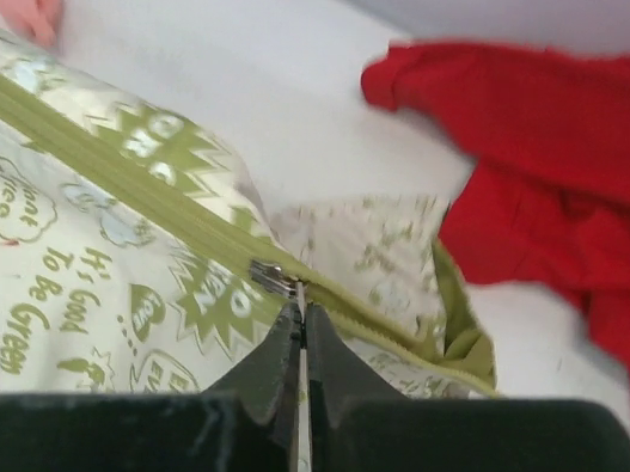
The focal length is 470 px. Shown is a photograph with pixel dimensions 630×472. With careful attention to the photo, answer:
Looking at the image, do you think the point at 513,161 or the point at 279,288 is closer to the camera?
the point at 279,288

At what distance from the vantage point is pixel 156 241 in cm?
18.9

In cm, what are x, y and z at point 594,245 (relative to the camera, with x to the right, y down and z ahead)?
(24.2, 0.9, 40.2)

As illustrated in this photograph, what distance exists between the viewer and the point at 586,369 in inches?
16.57

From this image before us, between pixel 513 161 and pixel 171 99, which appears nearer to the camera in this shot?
pixel 513 161

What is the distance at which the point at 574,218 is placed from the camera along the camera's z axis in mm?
427

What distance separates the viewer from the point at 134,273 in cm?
20.4

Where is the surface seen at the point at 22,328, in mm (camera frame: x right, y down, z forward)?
(-142, 45, 220)

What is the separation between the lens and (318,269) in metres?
0.395

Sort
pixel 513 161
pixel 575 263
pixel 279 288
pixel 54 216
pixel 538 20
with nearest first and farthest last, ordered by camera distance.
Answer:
pixel 279 288, pixel 54 216, pixel 575 263, pixel 513 161, pixel 538 20

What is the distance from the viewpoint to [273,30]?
61.4cm

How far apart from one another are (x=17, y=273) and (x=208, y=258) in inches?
4.53

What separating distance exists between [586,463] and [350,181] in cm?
48.0

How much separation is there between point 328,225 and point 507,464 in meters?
0.404

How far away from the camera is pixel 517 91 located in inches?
18.09

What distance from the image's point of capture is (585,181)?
42.2 centimetres

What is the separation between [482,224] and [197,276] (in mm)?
332
